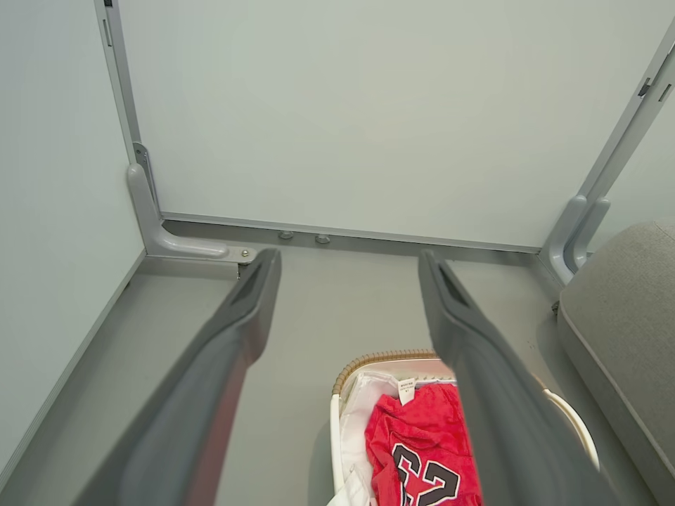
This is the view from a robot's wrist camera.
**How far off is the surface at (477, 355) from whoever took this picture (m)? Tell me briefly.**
The depth is 0.077 meters.

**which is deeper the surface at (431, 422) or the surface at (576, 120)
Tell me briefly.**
It would be the surface at (576, 120).

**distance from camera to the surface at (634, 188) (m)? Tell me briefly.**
Estimated at 0.824 meters.

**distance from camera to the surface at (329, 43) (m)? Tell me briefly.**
It's about 0.635 meters away.

